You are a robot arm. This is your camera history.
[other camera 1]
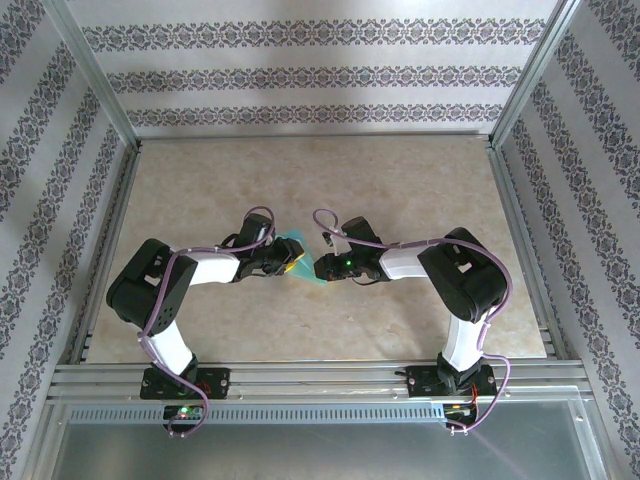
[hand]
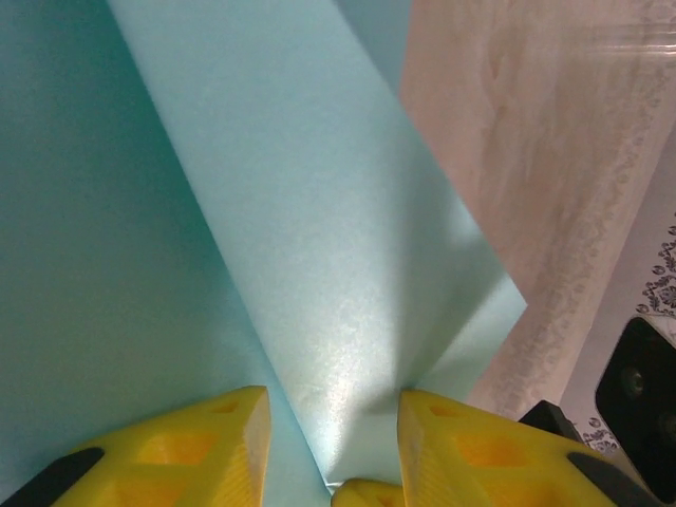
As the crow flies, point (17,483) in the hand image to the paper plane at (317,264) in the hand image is 6 centimeters.
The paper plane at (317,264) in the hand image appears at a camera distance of 8 centimeters.
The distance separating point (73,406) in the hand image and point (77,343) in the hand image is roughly 1 centimeter.
